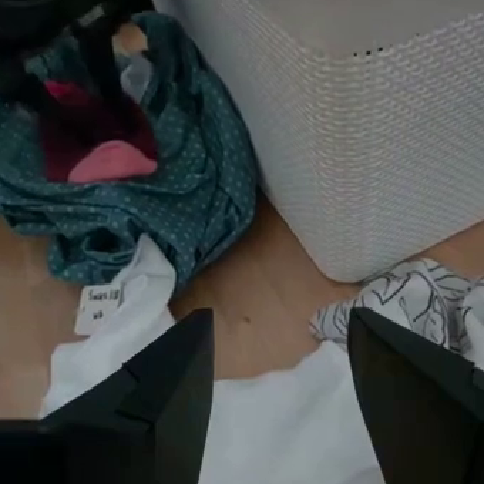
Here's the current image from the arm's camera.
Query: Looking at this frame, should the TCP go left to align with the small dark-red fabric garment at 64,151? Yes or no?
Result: yes
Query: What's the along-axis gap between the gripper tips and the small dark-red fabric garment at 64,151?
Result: 23.4 cm
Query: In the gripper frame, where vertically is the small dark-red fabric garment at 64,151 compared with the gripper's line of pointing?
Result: up: 0.6 cm
